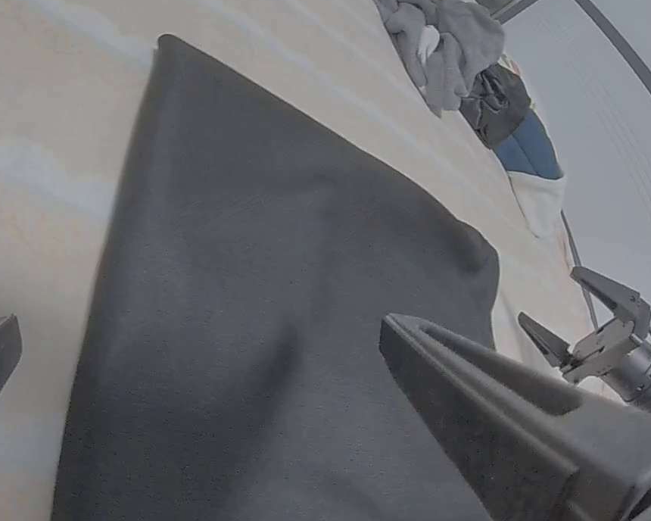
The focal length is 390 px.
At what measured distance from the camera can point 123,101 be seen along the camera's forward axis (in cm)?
12.6

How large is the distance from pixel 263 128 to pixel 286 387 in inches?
4.29

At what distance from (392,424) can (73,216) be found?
0.16 metres

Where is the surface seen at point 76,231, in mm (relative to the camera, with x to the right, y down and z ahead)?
(-73, -5, 103)

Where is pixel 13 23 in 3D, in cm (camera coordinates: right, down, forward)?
(-10.8, -7.9, 9.1)

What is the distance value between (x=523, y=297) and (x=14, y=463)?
543 millimetres

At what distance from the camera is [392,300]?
0.712 ft

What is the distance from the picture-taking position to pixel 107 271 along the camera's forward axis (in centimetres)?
10.3

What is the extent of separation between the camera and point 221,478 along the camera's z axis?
0.377ft

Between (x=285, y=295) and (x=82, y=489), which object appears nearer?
(x=82, y=489)

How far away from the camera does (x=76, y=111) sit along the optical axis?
10.8cm

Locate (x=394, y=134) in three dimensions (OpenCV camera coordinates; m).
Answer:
(0.063, -0.104, 0.336)

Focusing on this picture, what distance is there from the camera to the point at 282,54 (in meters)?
0.23

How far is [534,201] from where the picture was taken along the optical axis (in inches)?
27.83

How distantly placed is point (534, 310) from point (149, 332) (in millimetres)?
558

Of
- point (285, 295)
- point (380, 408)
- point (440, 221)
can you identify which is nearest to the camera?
point (285, 295)

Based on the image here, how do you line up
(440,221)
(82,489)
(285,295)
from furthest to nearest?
(440,221), (285,295), (82,489)

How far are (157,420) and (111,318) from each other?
31 mm

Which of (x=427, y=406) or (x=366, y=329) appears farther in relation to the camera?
(x=366, y=329)

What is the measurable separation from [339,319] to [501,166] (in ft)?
2.10

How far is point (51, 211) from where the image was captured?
0.10m

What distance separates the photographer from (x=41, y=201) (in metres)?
0.10
